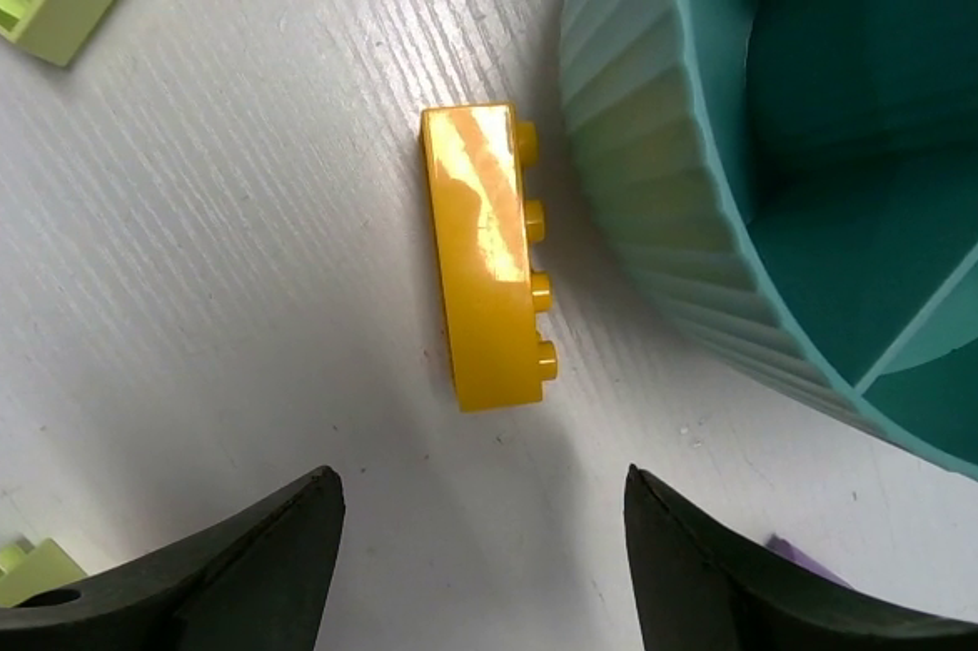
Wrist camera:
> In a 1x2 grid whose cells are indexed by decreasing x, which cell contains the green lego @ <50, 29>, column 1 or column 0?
Column 1.
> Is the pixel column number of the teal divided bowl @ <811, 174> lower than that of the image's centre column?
No.
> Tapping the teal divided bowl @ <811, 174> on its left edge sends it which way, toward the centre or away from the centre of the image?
Away from the centre.
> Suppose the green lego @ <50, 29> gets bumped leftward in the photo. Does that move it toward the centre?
No.
